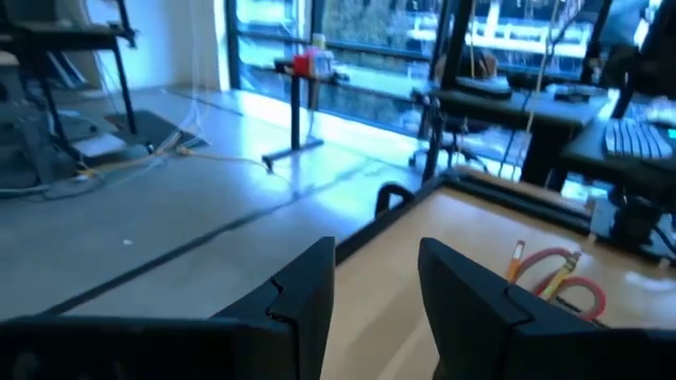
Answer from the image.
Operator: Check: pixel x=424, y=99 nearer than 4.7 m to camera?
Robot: yes
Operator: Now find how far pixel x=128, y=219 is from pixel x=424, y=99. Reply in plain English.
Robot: About 1.94 m.
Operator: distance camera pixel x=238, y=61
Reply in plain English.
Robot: Around 5.07 m.
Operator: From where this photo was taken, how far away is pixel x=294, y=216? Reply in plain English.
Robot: Somewhere near 2.27 m.
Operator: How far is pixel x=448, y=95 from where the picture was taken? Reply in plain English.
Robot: That's 1.13 m.
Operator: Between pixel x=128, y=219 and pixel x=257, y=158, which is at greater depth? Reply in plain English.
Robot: That would be pixel x=257, y=158.
